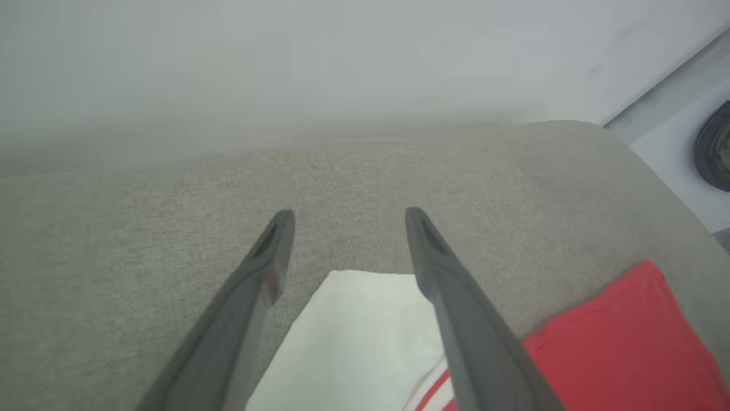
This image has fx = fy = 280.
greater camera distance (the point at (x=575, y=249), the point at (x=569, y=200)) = The point at (x=569, y=200).
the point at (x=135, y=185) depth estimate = 21.5 cm.
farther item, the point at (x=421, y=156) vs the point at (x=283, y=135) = The point at (x=283, y=135).
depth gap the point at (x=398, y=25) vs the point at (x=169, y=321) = 18.1 cm.
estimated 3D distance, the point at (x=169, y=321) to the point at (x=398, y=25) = 37.3 cm.
